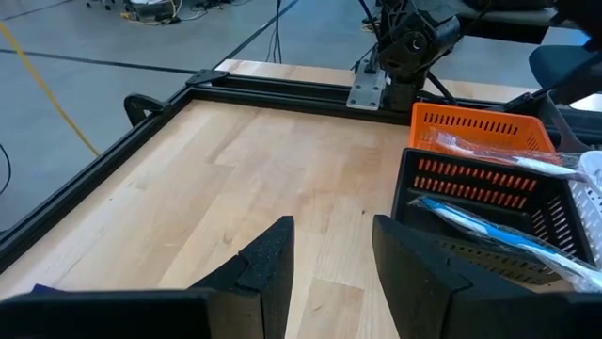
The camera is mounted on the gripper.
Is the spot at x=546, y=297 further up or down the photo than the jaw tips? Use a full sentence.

The spot at x=546, y=297 is further down in the photo.

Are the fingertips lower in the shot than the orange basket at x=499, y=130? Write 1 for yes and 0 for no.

1.

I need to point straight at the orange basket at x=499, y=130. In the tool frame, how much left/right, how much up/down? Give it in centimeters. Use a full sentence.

The alignment correction needed for the orange basket at x=499, y=130 in gripper coordinates is 24.3 cm right and 2.7 cm down.

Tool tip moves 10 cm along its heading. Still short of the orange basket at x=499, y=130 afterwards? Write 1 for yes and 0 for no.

1

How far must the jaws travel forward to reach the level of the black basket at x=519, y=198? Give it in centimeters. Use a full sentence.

In the pointing direction, the distance still to close between the jaws and the black basket at x=519, y=198 is 19.5 cm.

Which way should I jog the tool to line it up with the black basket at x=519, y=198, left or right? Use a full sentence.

In the photo, the black basket at x=519, y=198 is found to the right of the gripper.

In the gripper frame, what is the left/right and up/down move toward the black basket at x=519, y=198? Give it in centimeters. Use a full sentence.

In the end effector's frame, pointing the fingers straight at the black basket at x=519, y=198 calls for a shift of 21.8 cm right and 7.9 cm down.

